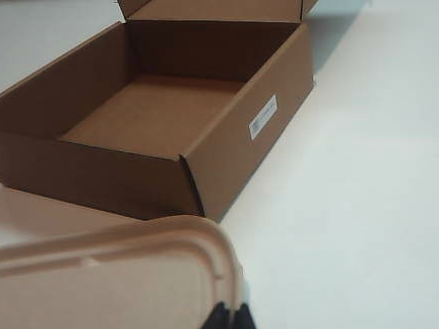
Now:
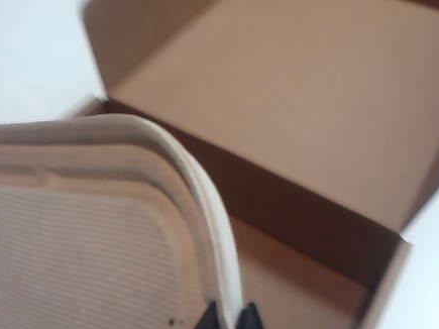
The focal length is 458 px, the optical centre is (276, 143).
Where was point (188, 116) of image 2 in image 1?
[176, 15]
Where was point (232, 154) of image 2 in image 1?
[203, 20]
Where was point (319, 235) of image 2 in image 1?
[264, 56]
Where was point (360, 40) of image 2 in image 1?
out of view
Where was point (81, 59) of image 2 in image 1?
hidden
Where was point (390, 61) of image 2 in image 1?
out of view
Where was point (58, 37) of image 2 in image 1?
hidden
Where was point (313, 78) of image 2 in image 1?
out of view
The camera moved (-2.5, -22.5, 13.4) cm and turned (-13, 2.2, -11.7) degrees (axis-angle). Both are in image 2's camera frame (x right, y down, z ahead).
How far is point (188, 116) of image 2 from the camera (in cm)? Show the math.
Same point in image 1: (176, 15)
Lens distortion: small
Without the rotation = (176, 15) rotated by (13, -2.2, 11.7) degrees = (189, -130)
Parallax in y = -130 − 116 = -246 px
Pixels from centre = -130 − 143 = -273 px
Depth = (focal length × move down − pixels from centre × move ahead) ÷ parallax = (458 × (-22.5) − (-273) × 13.4) ÷ (-246) = (-10305 − (-3658.2)) ÷ (-246) = -6646.8 ÷ (-246) = 27.0 cm
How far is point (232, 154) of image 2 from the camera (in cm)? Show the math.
Same point in image 1: (203, 20)
Lens distortion: small
Without the rotation = (203, 20) rotated by (13, -2.2, 11.7) degrees = (217, -117)
Parallax in y = -117 − 154 = -271 px
Pixels from centre = -117 − 143 = -260 px
Depth = (focal length × move down − pixels from centre × move ahead) ÷ parallax = (458 × (-22.5) − (-260) × 13.4) ÷ (-271) = (-10305 − (-3484)) ÷ (-271) = -6821 ÷ (-271) = 25.2 cm
